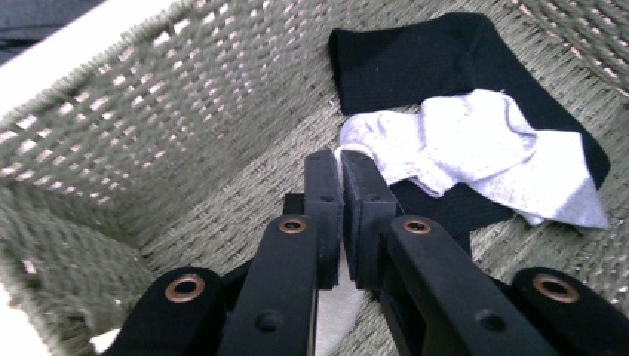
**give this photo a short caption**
gripper reaching into a laundry-filled woven basket

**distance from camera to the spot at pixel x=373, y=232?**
8.5 cm.

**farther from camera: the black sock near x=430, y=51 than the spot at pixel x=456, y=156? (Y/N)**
Y.

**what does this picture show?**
it shows a black gripper reaching into a woven basket that has some black and light grey sock-like fabric in it.

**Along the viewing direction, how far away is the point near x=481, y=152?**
22.5 cm.

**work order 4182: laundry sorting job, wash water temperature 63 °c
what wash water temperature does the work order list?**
the work order lists a wash water temperature of 63 °c.

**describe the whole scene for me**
a black gripper is reaching down into a woven grey-green basket, with its fingers close together. light grey fabric that looks like a sock lies over some black sock-like fabric at the bottom. bright light shows through the gaps in the weave on the left.

